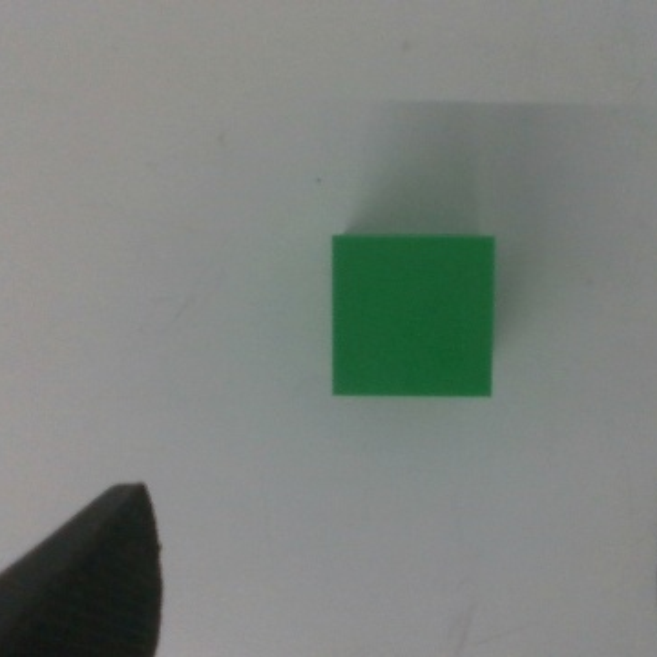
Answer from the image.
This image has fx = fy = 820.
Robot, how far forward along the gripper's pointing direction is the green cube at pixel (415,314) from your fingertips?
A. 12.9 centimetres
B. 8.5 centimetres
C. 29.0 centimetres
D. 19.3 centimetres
A

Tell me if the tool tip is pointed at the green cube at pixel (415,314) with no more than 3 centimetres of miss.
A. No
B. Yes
B

